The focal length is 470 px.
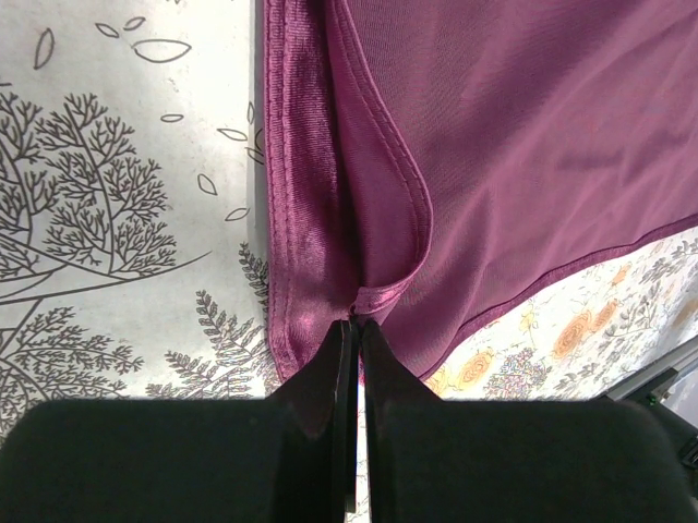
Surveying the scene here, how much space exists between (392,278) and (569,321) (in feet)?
0.662

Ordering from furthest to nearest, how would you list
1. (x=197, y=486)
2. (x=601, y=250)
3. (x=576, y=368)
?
(x=576, y=368) > (x=601, y=250) > (x=197, y=486)

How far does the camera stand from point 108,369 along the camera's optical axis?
128mm

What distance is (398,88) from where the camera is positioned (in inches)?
5.37

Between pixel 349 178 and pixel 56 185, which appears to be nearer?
pixel 56 185

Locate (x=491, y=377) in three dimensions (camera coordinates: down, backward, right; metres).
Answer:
(0.069, -0.275, 0.085)

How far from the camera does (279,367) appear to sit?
6.40 inches

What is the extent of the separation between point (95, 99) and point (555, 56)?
0.147m

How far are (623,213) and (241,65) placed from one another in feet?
0.771

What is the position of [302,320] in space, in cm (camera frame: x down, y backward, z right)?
(2.0, -15.6, -1.5)

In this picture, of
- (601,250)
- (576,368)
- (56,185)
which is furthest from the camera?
(576,368)

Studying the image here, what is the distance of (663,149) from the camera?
0.250 m

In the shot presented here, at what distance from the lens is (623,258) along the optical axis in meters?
0.303

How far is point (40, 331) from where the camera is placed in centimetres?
11.3

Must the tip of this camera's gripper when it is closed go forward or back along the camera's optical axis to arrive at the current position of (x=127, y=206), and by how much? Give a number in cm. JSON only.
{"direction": "back", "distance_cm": 4.0}

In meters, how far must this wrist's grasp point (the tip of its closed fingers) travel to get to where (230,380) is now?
0.047

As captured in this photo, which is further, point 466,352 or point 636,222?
point 636,222

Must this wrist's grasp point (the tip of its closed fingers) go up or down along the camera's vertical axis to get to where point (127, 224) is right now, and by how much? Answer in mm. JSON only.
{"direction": "up", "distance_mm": 29}

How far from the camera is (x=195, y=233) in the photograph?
123mm

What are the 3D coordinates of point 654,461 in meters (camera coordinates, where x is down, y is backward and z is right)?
(0.013, -0.030, 0.021)

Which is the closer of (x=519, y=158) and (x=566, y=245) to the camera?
(x=519, y=158)

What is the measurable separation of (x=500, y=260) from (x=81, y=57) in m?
0.173

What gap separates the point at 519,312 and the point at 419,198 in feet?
0.458

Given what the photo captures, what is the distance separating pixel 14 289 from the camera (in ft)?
0.344

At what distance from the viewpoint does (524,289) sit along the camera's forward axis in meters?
0.235

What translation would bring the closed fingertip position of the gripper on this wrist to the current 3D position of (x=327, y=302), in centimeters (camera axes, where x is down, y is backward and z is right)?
(-0.7, -0.8, -1.0)

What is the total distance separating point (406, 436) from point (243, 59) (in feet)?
0.326
